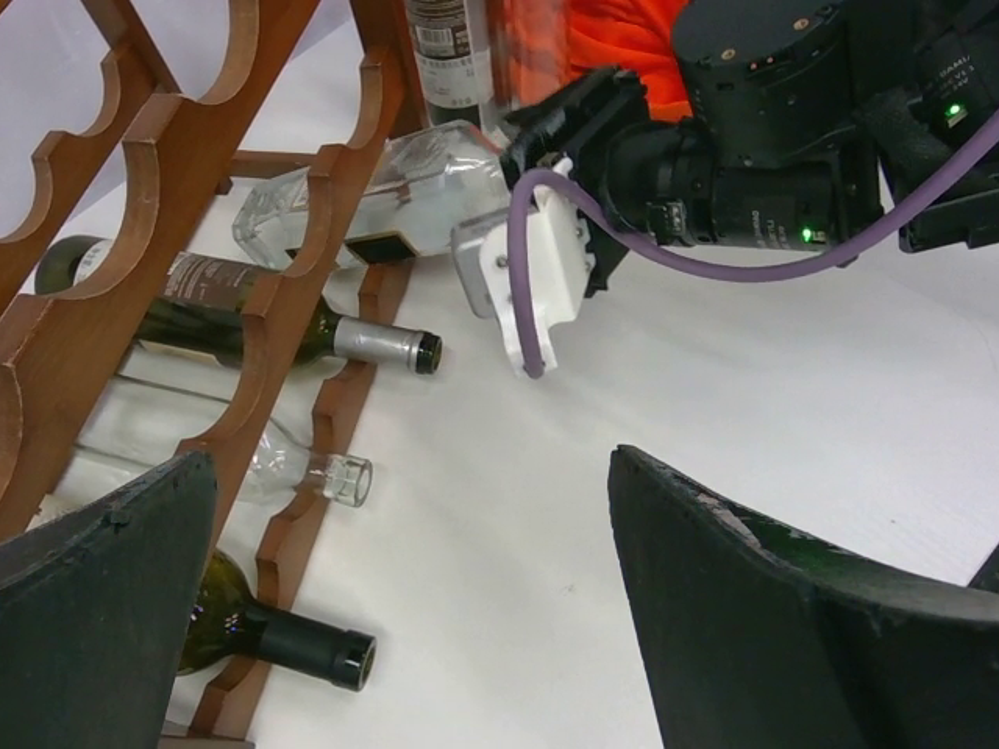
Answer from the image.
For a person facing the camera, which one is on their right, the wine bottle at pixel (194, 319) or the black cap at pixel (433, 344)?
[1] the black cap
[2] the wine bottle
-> 2
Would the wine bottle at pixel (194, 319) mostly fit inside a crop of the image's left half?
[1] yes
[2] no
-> 1
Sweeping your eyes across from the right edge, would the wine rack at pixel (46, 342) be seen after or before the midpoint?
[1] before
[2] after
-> 2
